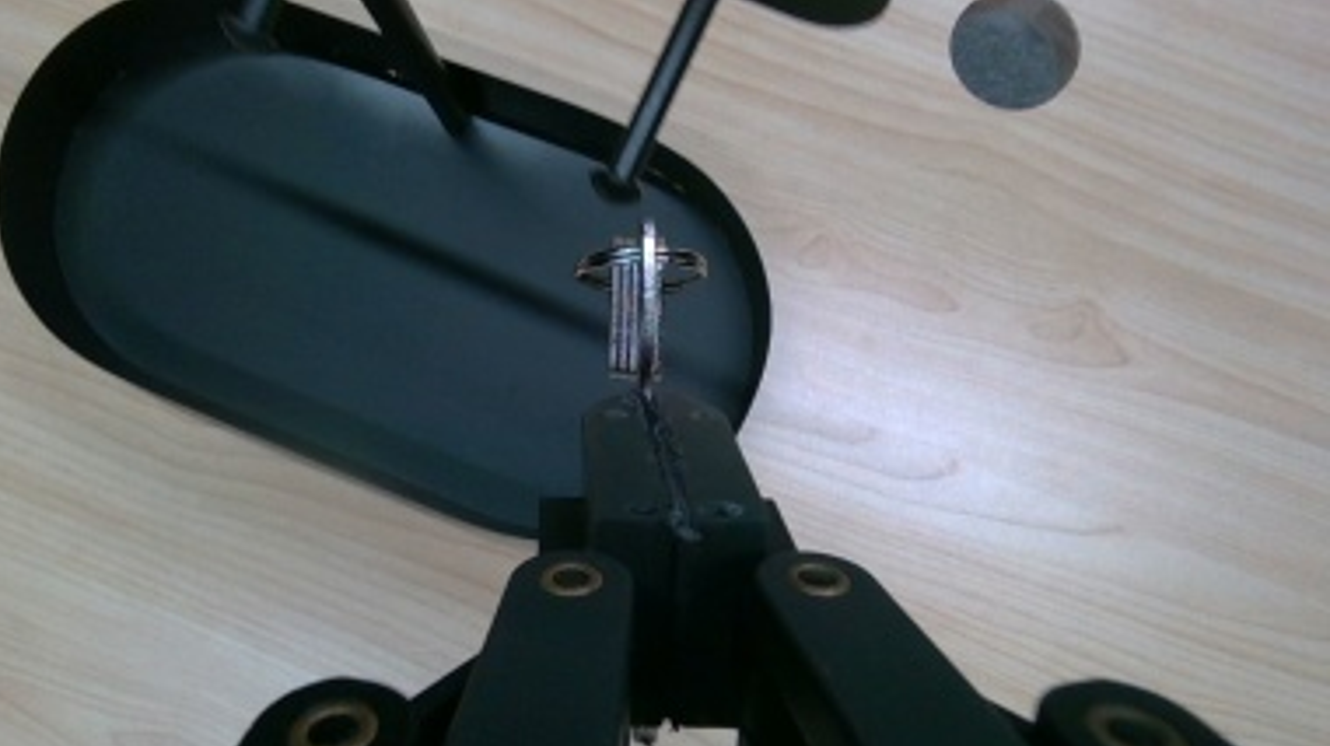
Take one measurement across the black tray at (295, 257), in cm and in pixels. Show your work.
Actual size ≈ 30.3 cm
Opposite edges: (14, 111), (748, 405)
Apparent size = √((748 - 14)² + (405 - 111)²) = 791 px
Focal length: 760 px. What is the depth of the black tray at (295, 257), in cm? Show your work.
Distance = focal length × actual size / apparent size = 760 × 30.3 / 791 = 29.1 cm
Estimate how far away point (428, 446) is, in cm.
29.6
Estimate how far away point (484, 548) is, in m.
0.294
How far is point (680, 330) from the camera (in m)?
0.293
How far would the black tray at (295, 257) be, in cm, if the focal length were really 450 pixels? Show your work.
Distance = focal length × actual size / apparent size = 450 × 30.3 / 791 = 17.2 cm
